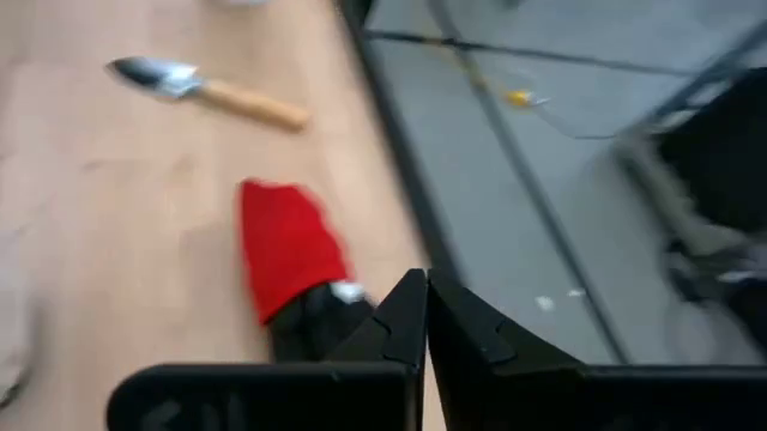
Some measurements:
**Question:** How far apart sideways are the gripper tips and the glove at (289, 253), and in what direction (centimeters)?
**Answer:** 7.3 cm to the left

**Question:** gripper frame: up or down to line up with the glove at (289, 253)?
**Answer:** down

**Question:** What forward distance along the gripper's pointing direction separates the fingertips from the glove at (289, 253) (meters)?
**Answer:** 0.129 m

